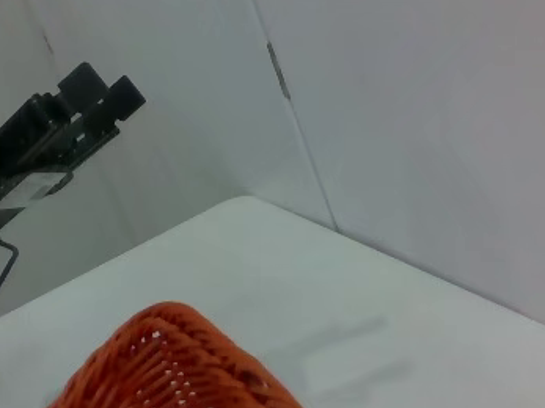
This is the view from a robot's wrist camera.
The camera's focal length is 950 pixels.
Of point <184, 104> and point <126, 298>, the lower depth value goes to point <126, 298>.
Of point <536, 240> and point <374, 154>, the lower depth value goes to point <536, 240>.
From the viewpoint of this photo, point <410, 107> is 56.2 cm away.
